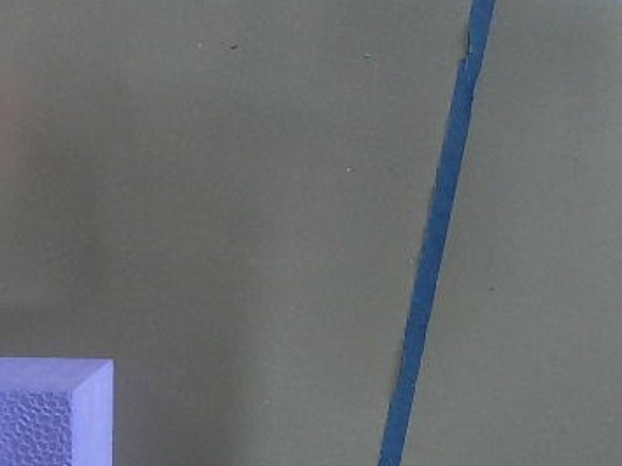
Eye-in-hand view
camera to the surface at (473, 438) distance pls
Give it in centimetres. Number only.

38.1

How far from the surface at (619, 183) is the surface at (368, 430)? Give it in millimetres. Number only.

162

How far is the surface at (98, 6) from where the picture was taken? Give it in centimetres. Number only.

37.6

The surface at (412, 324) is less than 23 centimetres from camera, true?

No.

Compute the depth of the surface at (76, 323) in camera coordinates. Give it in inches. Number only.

15.1

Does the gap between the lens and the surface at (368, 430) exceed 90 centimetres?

No.

